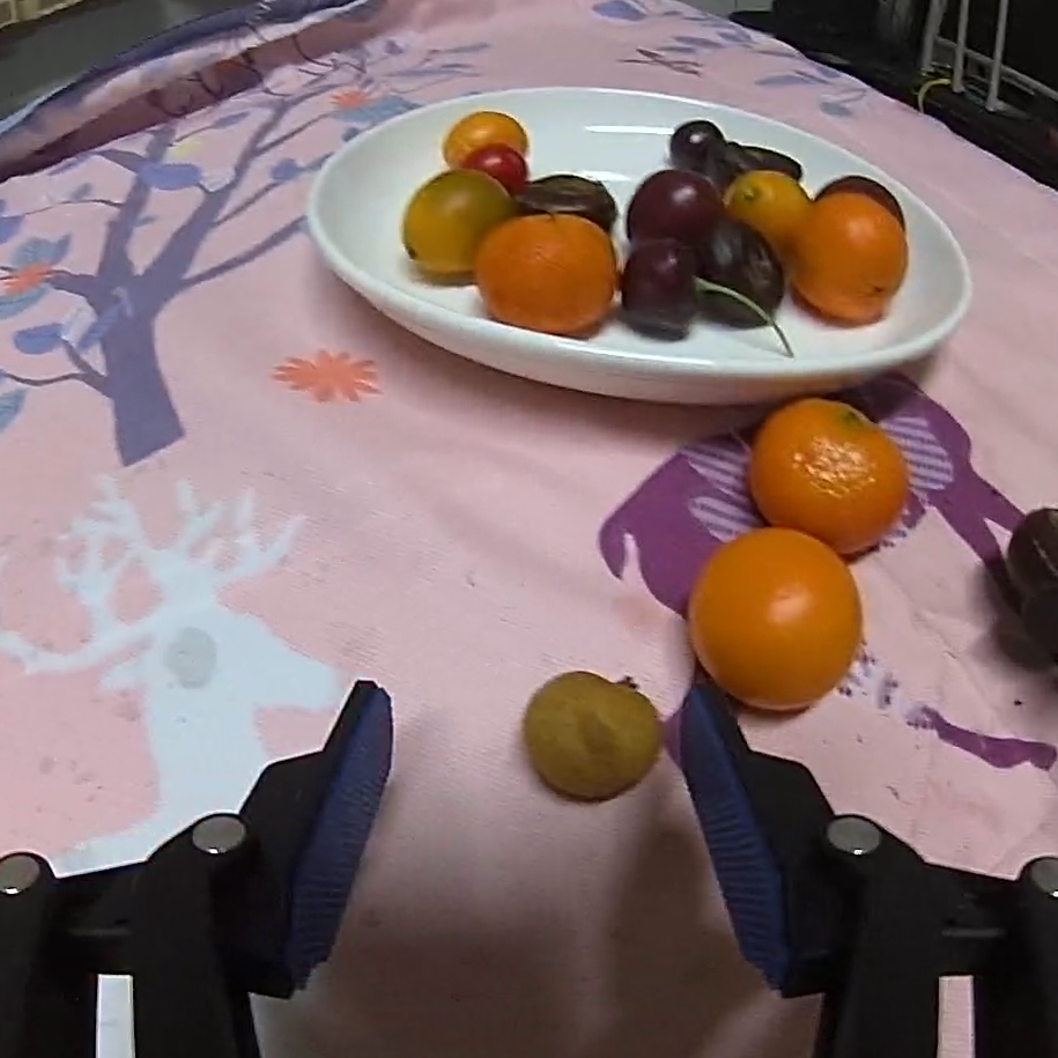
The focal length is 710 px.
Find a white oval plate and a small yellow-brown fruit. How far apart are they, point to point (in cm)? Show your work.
White oval plate: at (659, 375), depth ≈ 17.1 cm
Small yellow-brown fruit: at (587, 735), depth ≈ 12.6 cm
Offset across the image ≈ 7.8 cm
Depth offset = 17.1 - 12.6 = 4.5 cm
Total distance = sqrt(offset across the image^2 + depth offset^2) = sqrt(7.8^2 + 4.5^2) = 9.0 cm
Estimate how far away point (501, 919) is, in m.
0.12
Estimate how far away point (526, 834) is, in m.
0.13
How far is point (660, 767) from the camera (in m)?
0.14
